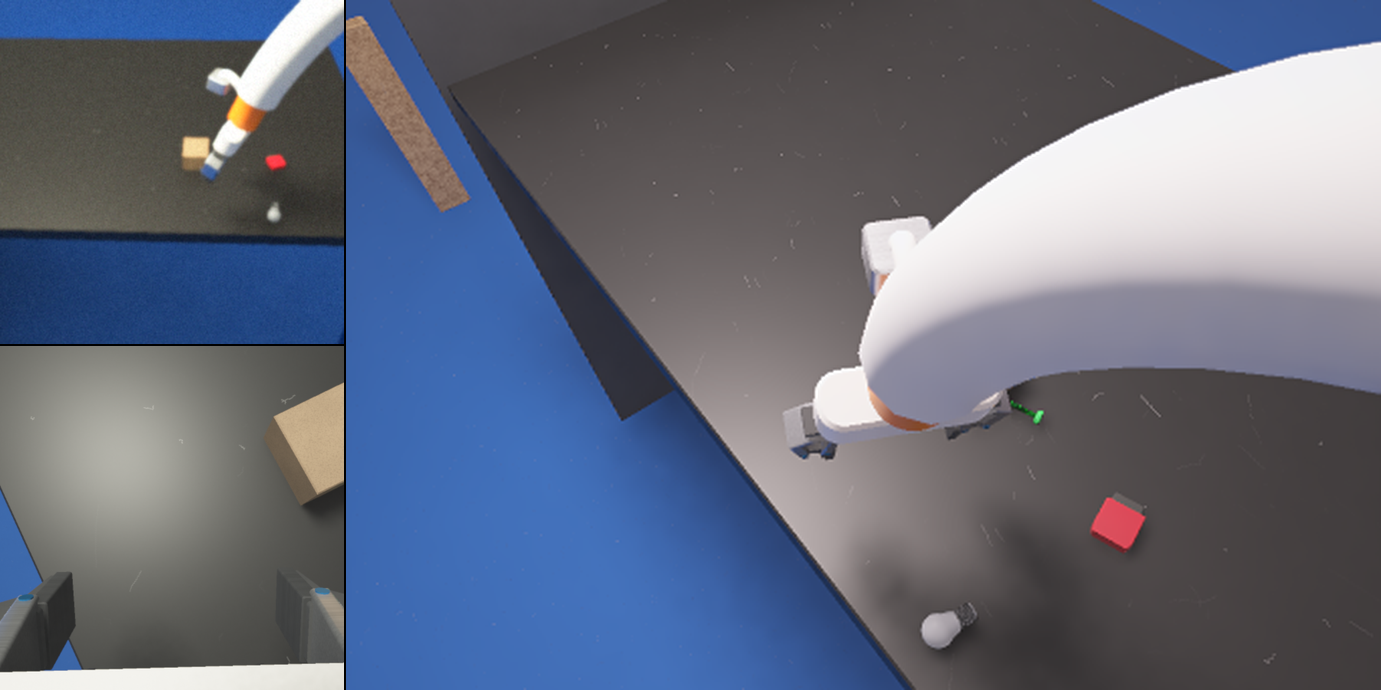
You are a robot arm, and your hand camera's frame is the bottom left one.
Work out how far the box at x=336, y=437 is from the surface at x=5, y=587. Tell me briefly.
It's about 106.7 centimeters.

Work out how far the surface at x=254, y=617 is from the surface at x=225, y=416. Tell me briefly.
It's about 13.5 centimeters.

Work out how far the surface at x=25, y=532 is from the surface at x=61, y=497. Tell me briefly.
It's about 3.3 centimeters.

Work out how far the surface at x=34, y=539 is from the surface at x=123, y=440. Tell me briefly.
It's about 9.0 centimeters.

